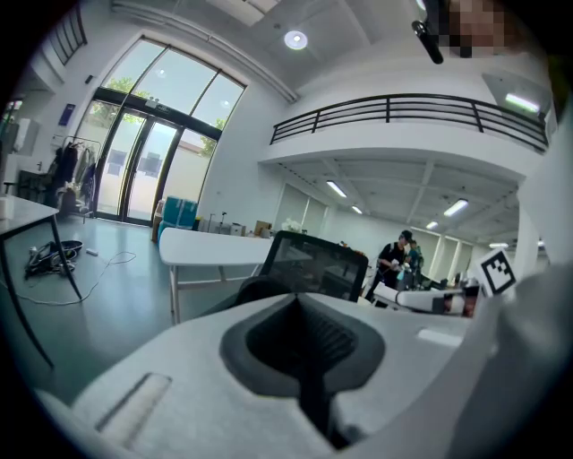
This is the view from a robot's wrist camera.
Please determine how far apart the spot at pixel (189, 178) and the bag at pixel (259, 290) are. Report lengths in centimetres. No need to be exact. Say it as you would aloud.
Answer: three hundred sixty-one centimetres
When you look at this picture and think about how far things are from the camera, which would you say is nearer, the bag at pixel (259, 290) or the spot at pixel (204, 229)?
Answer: the bag at pixel (259, 290)
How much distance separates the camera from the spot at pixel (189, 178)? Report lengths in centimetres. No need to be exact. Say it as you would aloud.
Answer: two hundred seventy-two centimetres
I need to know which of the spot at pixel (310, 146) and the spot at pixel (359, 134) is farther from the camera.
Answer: the spot at pixel (310, 146)
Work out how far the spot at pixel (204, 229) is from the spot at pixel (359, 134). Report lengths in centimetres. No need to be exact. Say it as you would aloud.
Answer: three hundred fifty-two centimetres
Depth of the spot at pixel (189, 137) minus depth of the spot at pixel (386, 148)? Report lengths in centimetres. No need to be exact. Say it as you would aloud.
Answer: ninety-five centimetres
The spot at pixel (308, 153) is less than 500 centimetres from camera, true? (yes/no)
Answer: yes
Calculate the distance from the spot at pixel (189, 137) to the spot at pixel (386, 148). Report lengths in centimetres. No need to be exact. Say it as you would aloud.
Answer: four hundred three centimetres
